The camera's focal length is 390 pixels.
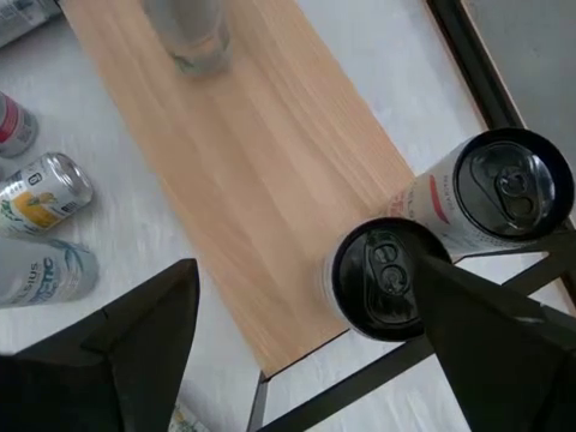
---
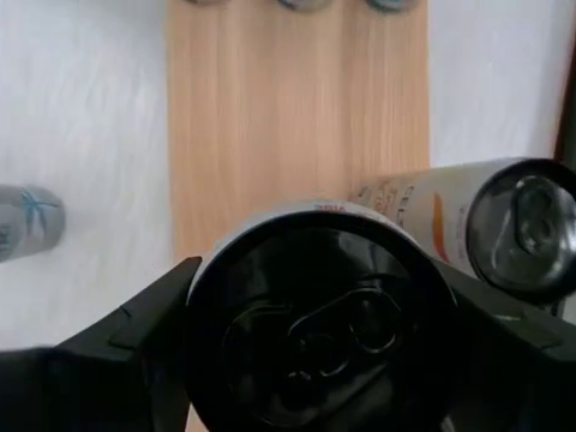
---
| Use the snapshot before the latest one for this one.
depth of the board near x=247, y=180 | 339 mm. |
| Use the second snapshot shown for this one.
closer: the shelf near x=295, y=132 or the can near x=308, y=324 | The can. |
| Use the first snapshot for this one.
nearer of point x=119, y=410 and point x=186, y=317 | Point x=119, y=410. |
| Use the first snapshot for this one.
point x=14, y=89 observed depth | 399 mm. |
